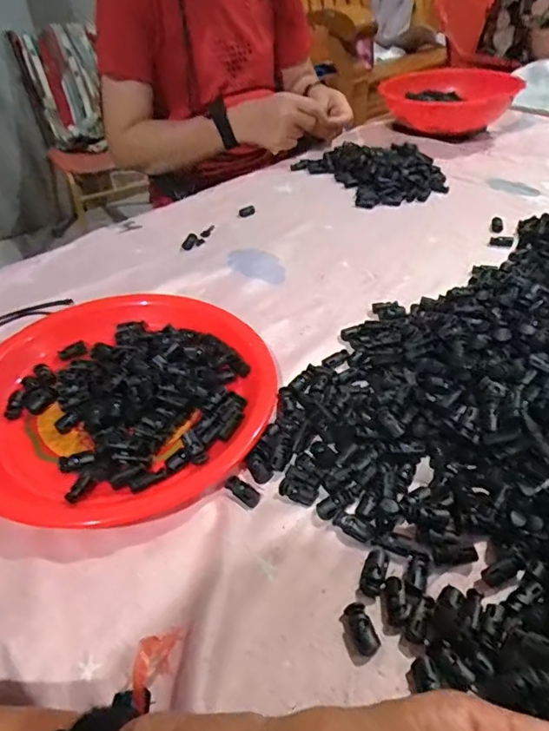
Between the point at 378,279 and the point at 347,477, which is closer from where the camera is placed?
the point at 347,477

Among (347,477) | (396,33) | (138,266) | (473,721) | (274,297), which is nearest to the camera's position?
(473,721)

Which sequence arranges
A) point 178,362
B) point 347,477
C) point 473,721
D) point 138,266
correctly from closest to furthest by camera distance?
point 473,721
point 347,477
point 178,362
point 138,266

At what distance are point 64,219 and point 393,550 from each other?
1483 millimetres

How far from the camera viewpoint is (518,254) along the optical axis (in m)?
0.60

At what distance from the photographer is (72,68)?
1465 mm

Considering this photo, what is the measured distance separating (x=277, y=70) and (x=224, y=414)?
88.4 centimetres

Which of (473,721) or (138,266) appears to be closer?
(473,721)

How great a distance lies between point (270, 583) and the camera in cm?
32.7

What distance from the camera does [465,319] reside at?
0.46 m

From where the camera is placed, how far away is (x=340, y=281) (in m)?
0.58

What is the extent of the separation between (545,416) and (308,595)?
0.20m

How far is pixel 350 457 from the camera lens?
0.39 metres

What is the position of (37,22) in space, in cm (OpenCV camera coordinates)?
(-68.3, -99.1, 148.9)

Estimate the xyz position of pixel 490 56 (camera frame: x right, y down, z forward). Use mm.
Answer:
(584, -836, 1397)

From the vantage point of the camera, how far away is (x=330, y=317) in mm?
538

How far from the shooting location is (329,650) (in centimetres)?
30.2

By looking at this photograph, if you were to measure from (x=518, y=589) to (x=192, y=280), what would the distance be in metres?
0.44

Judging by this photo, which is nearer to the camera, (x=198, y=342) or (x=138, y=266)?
(x=198, y=342)

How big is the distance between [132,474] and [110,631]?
0.11m

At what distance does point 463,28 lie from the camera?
4.778 ft

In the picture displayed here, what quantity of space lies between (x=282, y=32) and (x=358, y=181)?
44.2cm

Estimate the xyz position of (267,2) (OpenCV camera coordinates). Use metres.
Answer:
(-0.012, -0.646, 0.918)
